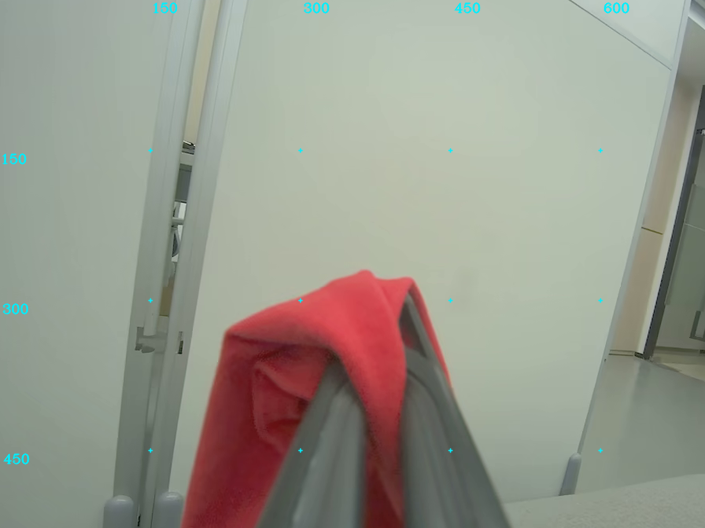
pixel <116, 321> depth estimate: 21.6 inches
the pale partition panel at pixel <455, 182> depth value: 28.2 inches
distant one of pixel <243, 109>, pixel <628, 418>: Pixel <628, 418>
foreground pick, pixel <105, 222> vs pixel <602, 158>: Pixel <105, 222>
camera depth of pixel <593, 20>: 31.2 inches
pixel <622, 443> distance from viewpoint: 68.6 inches
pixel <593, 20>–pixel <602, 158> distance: 11.6 inches
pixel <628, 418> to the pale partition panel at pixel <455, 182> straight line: 84.7 inches
